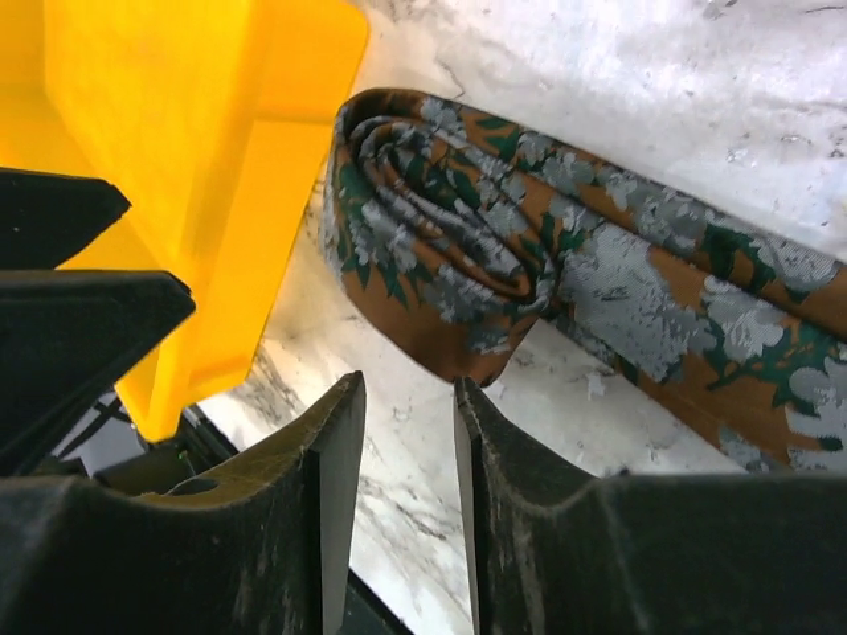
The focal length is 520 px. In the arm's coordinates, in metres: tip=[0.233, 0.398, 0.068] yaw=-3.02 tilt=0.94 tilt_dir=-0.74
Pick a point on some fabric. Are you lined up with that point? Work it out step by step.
Fabric: pixel (474, 228)
Where the gripper would land if lowered vertically: (433, 379)
Error right in the picture ≈ 0.004 m
Error up in the picture ≈ 0.045 m
Picture right, in the arm's axes = (cos(yaw), sin(yaw)) = (cos(-3.02), sin(-3.02)) = (-0.993, -0.121)
Picture up, in the arm's axes = (-sin(yaw), cos(yaw)) = (0.121, -0.993)
Move = error right × picture right + error up × picture up = 0.004 × (-0.993, -0.121) + 0.045 × (0.121, -0.993) = (0.001, -0.045) m
Goal = tip + move = (0.233, 0.398) + (0.001, -0.045) = (0.234, 0.353) m
Distance to move = √(0.001² + (-0.045)²) = 0.045 m
Lined up (within 0.02 m)? 0.045 ≥ 0.02, so no
